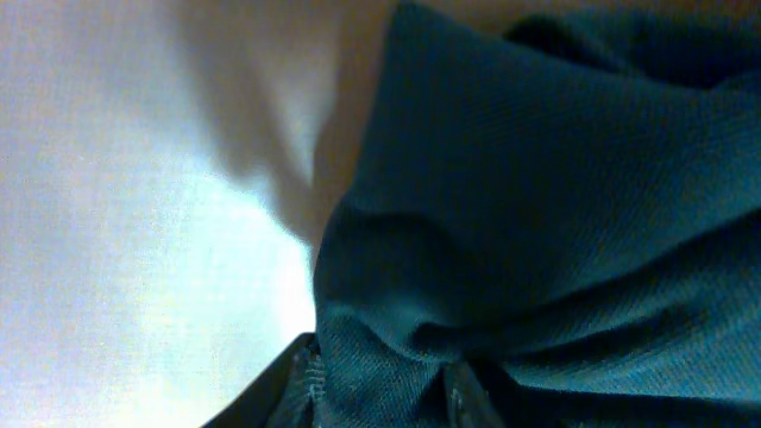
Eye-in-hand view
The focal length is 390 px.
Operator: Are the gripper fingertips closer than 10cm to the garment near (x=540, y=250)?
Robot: yes
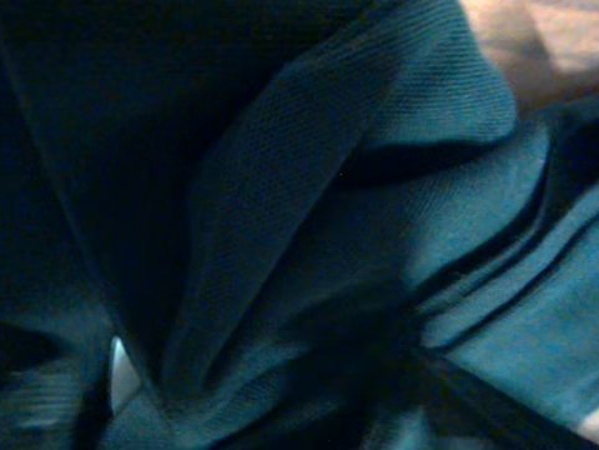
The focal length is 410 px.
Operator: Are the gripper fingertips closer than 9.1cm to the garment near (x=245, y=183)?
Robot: yes
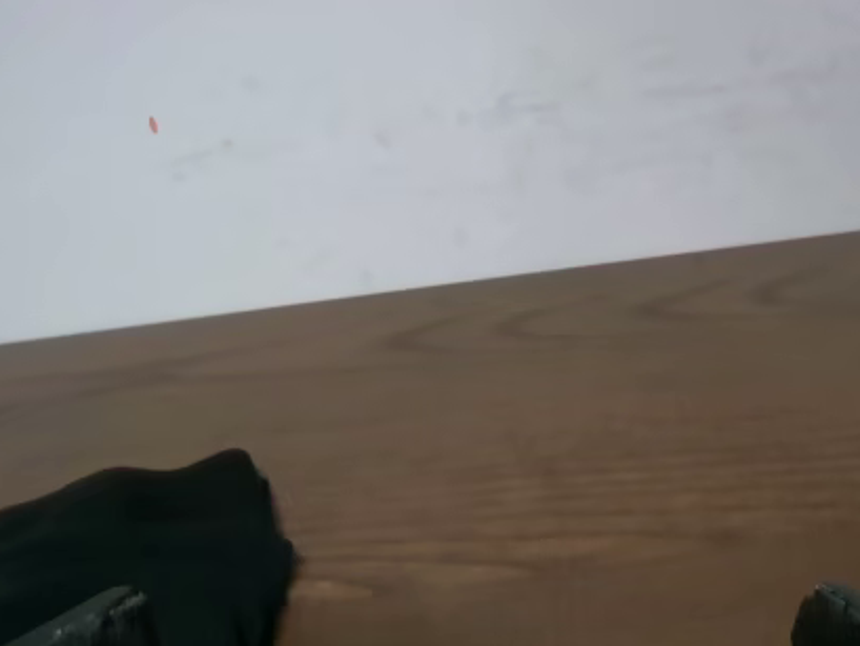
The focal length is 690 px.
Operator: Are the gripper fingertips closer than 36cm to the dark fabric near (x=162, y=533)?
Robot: yes
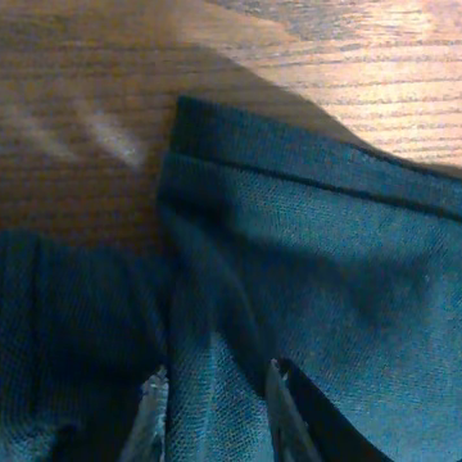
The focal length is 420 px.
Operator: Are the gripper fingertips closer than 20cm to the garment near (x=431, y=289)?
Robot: yes
